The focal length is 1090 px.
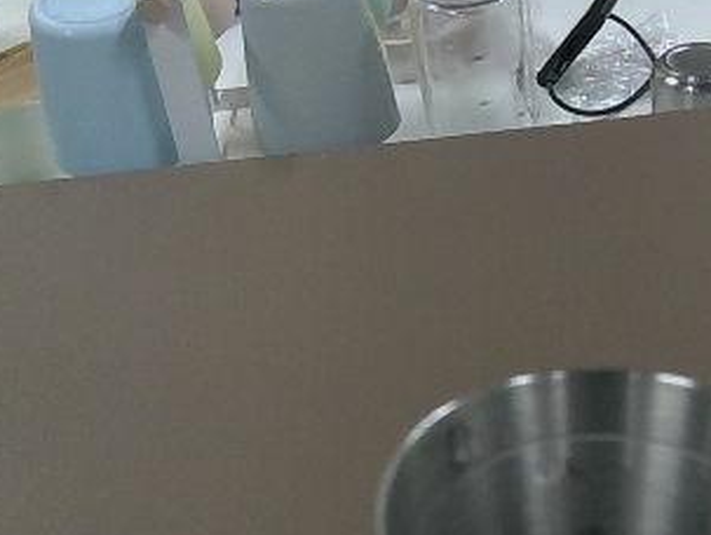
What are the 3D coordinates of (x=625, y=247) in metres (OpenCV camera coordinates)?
(0.101, -0.007, 0.402)

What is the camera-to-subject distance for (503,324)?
0.379m

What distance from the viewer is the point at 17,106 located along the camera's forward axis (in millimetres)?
690

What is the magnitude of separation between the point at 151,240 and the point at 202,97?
93 mm

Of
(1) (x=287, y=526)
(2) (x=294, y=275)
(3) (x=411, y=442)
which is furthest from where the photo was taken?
(2) (x=294, y=275)

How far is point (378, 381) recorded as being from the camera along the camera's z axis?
1.203 feet

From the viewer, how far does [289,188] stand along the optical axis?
1.555 ft

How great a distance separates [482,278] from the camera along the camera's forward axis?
0.403 meters

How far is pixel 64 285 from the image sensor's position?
443mm

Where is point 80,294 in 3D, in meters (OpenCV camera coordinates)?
(-0.104, 0.010, 0.437)

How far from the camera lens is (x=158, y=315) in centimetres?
41.8

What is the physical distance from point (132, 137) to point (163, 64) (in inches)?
1.88

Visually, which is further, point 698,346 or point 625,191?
point 625,191

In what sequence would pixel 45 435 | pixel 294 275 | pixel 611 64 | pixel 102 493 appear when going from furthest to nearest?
1. pixel 611 64
2. pixel 294 275
3. pixel 45 435
4. pixel 102 493

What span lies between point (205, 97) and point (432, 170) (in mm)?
122

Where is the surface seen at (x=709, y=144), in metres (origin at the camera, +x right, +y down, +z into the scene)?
(0.150, -0.052, 0.449)

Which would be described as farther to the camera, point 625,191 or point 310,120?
point 310,120

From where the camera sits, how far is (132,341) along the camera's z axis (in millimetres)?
407

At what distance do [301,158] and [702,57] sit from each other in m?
0.273

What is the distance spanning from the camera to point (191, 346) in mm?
400

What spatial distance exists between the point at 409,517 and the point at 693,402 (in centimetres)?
5.2

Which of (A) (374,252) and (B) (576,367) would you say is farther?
(A) (374,252)
